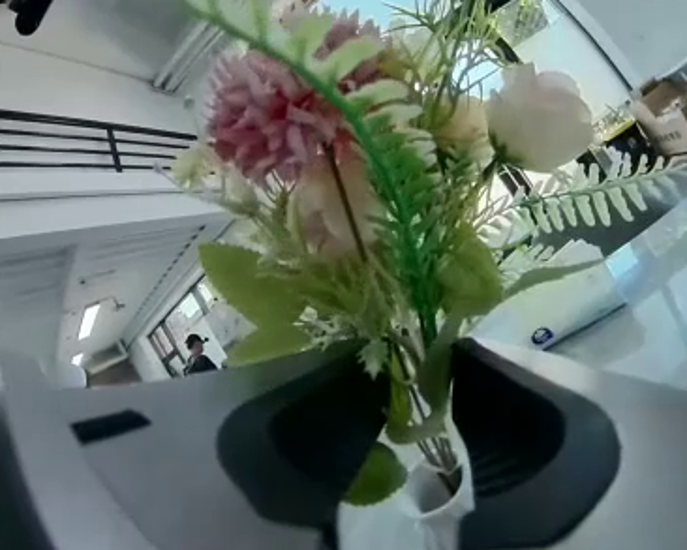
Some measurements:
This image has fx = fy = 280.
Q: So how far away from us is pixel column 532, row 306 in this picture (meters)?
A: 0.29
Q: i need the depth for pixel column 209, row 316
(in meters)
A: 3.95
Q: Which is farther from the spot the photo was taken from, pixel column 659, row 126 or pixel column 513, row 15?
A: pixel column 513, row 15
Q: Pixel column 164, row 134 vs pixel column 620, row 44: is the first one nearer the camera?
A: Nope.
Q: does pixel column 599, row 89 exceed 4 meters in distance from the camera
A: Nope.
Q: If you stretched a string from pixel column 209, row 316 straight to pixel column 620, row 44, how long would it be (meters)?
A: 5.85
